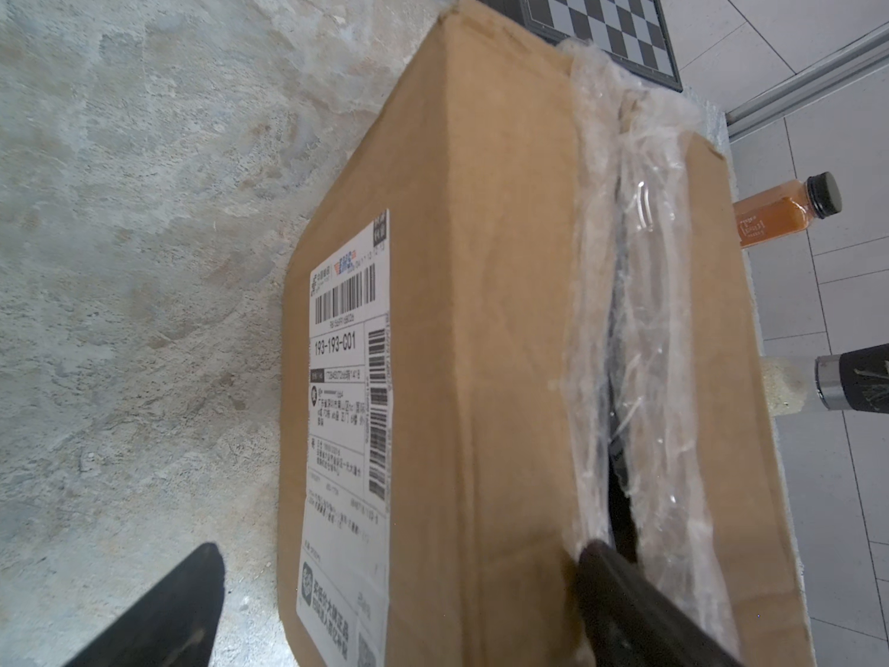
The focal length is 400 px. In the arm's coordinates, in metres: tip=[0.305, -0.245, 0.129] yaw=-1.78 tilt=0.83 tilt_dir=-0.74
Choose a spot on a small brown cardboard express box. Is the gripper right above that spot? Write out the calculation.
Small brown cardboard express box: pixel (495, 326)
Spot straight below the gripper: (395, 565)
Gap right in the image ≈ 0.008 m
Gap up in the image ≈ 0.050 m
Image right, in the arm's axes = (cos(yaw), sin(yaw)) = (cos(-1.78), sin(-1.78)) = (-0.208, -0.978)
Image up, in the arm's axes = (-sin(yaw), cos(yaw)) = (0.978, -0.208)
Move = gap right × image right + gap up × image up = 0.008 × (-0.208, -0.978) + 0.050 × (0.978, -0.208) = (0.047, -0.018) m
New position = tip + move = (0.305, -0.245) + (0.047, -0.018) = (0.352, -0.263) m
Distance to move = √(0.047² + (-0.018)²) = 0.050 m
Lined up (within 0.02 m)? 0.050 ≥ 0.02, so no
